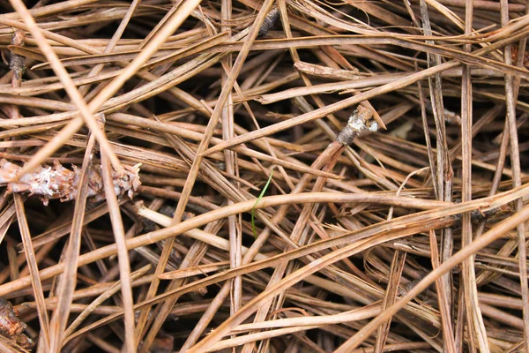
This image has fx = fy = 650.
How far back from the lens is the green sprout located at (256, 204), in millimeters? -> 117
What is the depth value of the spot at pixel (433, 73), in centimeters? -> 12.2
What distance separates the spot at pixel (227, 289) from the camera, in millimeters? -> 122
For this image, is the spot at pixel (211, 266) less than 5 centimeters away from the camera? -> nope
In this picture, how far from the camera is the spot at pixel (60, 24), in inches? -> 5.0
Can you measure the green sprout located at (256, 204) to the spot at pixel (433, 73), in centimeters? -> 4.1
